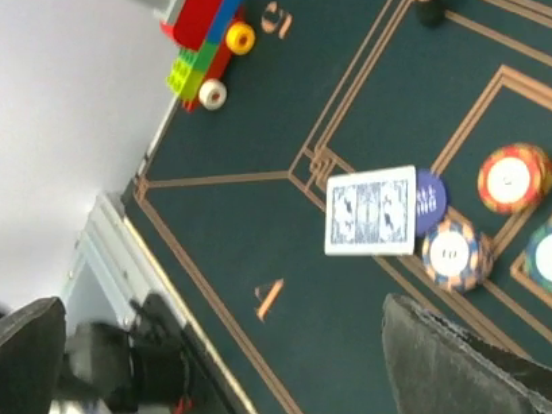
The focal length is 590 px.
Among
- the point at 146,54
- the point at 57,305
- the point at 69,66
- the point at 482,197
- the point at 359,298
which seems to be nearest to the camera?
the point at 57,305

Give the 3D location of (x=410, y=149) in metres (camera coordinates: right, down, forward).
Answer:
(0.102, -0.044, 0.463)

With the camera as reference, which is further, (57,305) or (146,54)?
(146,54)

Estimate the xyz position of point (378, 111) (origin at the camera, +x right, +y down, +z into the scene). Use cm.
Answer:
(8.2, -7.7, 49.0)

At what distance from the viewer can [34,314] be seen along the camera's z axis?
122mm

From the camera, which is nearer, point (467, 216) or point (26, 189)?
point (467, 216)

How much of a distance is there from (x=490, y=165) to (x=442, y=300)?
100mm

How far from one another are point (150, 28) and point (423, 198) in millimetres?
407

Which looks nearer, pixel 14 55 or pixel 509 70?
pixel 509 70

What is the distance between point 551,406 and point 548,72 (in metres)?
0.364

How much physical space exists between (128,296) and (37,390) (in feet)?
1.986

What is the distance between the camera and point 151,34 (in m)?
0.693

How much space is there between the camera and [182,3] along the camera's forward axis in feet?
1.835

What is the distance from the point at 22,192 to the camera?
72.3 centimetres

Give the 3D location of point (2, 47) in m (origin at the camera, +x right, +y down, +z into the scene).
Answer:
(-0.293, -0.170, 0.608)

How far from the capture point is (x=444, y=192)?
0.434 meters

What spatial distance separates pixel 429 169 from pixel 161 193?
349mm

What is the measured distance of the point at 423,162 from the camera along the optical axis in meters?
0.454

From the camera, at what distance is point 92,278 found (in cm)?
77.0

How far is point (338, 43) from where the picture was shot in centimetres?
53.1

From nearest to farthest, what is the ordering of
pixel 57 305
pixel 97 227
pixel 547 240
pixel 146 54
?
pixel 57 305
pixel 547 240
pixel 146 54
pixel 97 227

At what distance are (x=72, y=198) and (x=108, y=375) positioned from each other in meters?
0.331

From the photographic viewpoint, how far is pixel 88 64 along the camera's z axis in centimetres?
67.2
